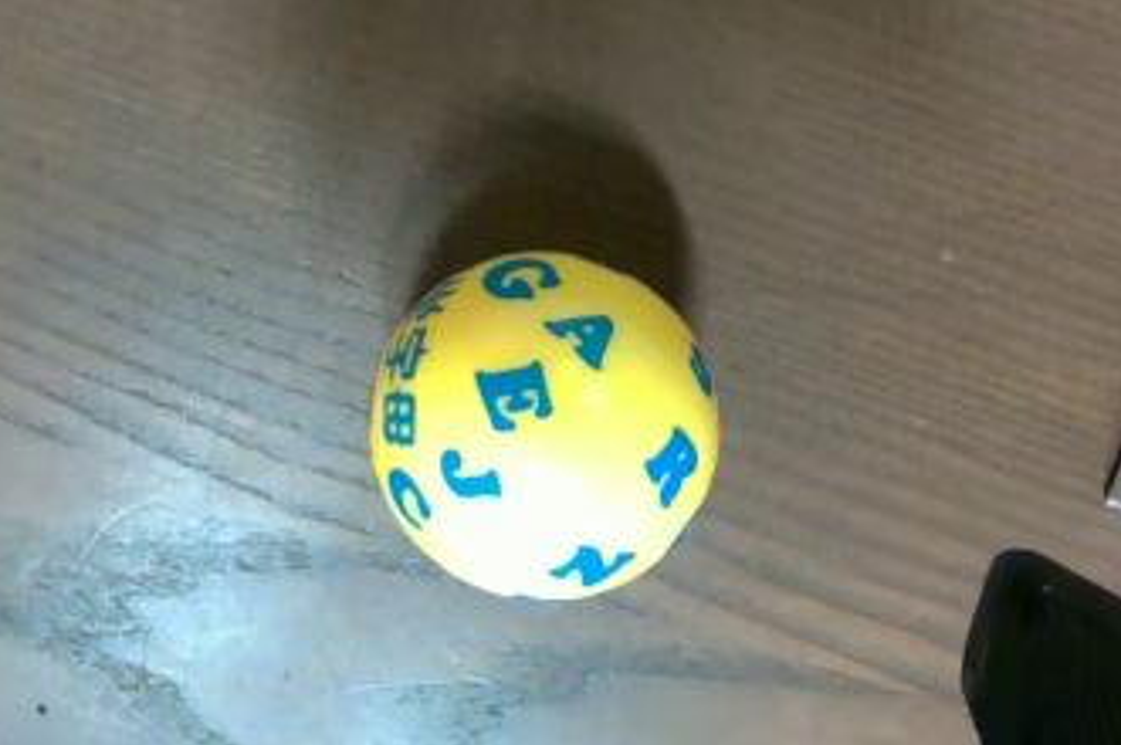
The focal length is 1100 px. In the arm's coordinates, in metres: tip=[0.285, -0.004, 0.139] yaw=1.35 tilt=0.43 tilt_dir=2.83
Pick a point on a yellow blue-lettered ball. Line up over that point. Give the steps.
Yellow blue-lettered ball: pixel (543, 438)
Where the gripper would land: (400, 398)
Error right in the picture ≈ 0.023 m
Error up in the picture ≈ -0.004 m
Picture right, in the arm's axes = (cos(yaw), sin(yaw)) = (cos(1.35), sin(1.35)) = (0.219, 0.976)
Picture up, in the arm's axes = (-sin(yaw), cos(yaw)) = (-0.976, 0.219)
Move = error right × picture right + error up × picture up = 0.023 × (0.219, 0.976) + (-0.004) × (-0.976, 0.219) = (0.009, 0.022) m
New position = tip + move = (0.285, -0.004) + (0.009, 0.022) = (0.294, 0.018) m
Distance to move = √(0.009² + 0.022²) = 0.024 m
Already lined up (within 0.02 m)? 0.024 ≥ 0.02, so no
